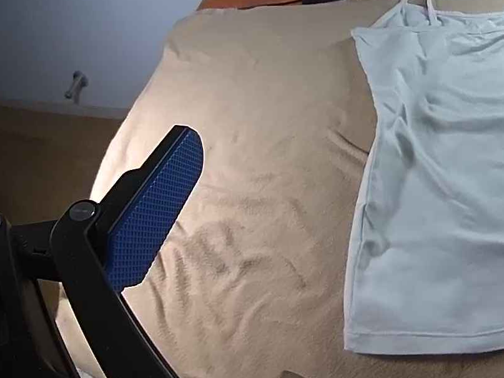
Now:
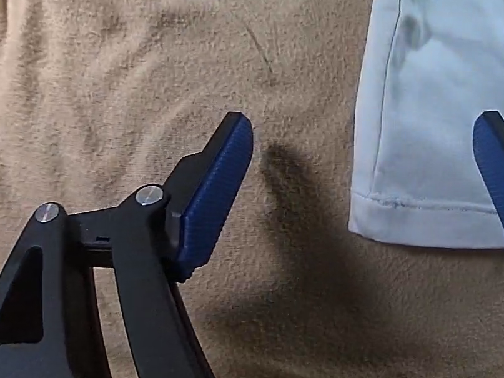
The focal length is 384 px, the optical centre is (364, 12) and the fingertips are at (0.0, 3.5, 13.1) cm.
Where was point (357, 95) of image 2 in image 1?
[343, 286]
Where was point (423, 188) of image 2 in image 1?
[377, 326]
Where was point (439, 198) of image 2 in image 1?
[387, 330]
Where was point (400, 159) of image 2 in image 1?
[363, 313]
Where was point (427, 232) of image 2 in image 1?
[382, 348]
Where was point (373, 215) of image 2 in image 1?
[350, 341]
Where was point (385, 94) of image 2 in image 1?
[354, 283]
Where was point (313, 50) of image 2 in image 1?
[322, 267]
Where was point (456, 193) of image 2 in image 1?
[397, 327]
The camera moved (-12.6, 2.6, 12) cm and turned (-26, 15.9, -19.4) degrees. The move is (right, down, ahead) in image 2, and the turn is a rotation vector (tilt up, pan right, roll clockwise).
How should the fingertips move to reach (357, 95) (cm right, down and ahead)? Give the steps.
Match in image 1: (343, 286)
Lens distortion: too large to triangulate
Depth by eye ≈ 14.4 cm
Right of the camera = (x − centre x) × depth / focal length = (357 − 364) × 14.4 / 384 = -0.3 cm
Down from the camera = (y − centre y) × depth / focal length = (95 − 12) × 14.4 / 384 = 3.1 cm
Offset = (right, down, depth) − fingertips = (-0.3, 3.1, 14.4) − (0.0, 3.5, 13.1) = (-0.3, -0.4, 1.3) cm
Between the fingers? maybe
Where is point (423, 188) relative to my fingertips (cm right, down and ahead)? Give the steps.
Match in image 1: (377, 326)
Lens distortion: too large to triangulate
Depth by eye ≈ 12.7 cm
Right of the camera ≈ 2.1 cm
Down from the camera ≈ 6.3 cm
Offset = (right, down, depth) − fingertips = (2.1, 6.3, 12.7) − (0.0, 3.5, 13.1) = (2.1, 2.8, -0.4) cm
Between the fingers? no
